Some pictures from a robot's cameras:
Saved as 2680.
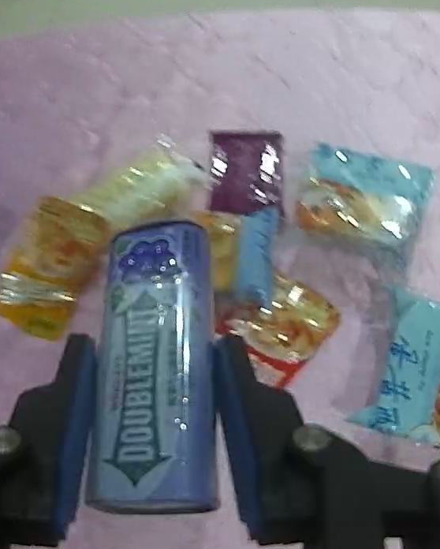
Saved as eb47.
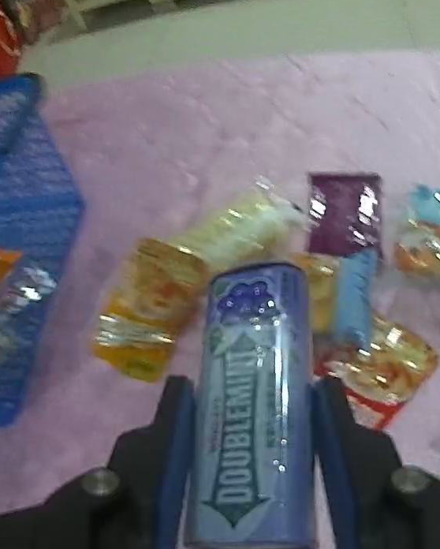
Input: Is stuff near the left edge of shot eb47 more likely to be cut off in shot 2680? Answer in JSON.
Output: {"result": "yes"}
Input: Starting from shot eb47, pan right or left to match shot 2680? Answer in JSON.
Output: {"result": "right"}
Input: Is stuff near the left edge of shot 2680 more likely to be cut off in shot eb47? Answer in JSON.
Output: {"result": "no"}
